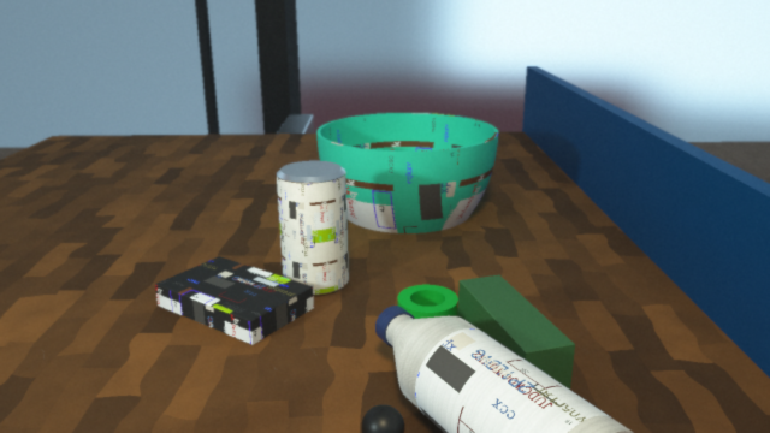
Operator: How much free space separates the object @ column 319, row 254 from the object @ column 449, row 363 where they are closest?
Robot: Around 12.8 cm.
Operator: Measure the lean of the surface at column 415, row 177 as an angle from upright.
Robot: Around 7 deg.
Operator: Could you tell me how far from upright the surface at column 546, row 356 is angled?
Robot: Around 0 deg.
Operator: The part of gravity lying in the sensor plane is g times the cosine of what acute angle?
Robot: Around 20 deg.
